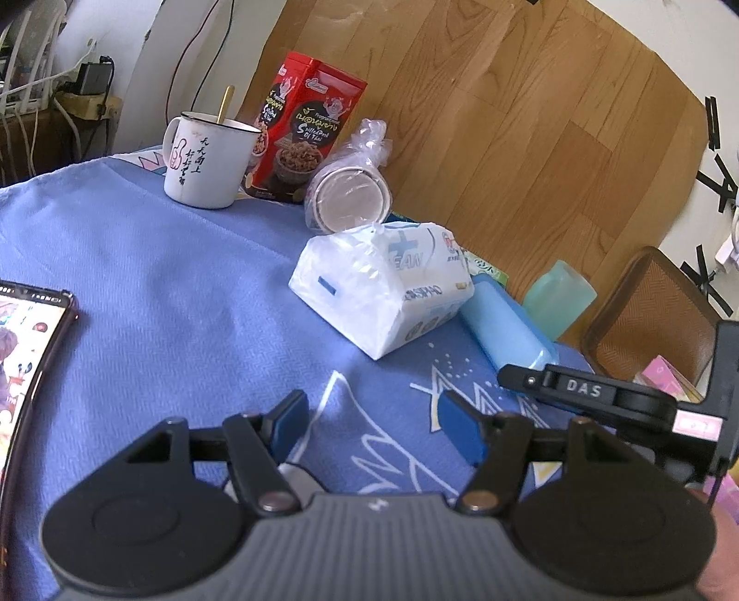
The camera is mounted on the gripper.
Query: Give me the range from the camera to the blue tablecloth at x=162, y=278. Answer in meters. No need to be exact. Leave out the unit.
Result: 0.19
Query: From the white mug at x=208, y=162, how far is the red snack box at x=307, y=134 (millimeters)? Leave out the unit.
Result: 147
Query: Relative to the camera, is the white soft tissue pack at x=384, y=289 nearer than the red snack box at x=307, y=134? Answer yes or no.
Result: yes
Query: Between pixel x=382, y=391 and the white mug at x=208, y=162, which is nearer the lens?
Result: pixel x=382, y=391
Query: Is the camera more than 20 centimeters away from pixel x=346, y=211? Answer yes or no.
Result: yes
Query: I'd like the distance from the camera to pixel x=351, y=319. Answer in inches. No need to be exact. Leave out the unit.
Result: 9
